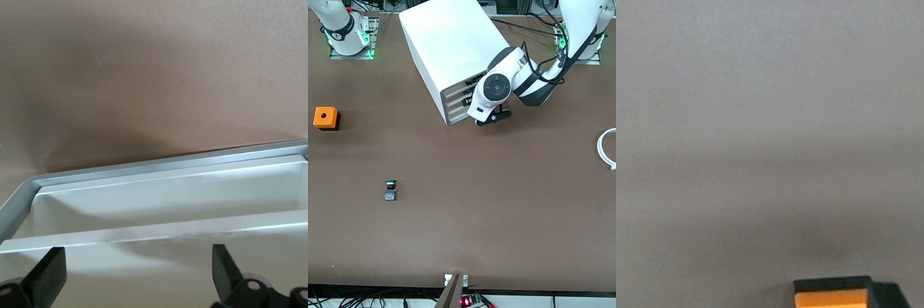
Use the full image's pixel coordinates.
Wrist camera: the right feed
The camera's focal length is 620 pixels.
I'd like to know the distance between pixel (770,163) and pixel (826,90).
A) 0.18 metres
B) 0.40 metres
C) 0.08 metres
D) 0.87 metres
C)

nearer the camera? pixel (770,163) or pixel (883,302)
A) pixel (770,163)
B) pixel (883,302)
B)

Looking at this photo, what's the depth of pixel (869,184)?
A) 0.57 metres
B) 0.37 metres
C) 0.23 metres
A)

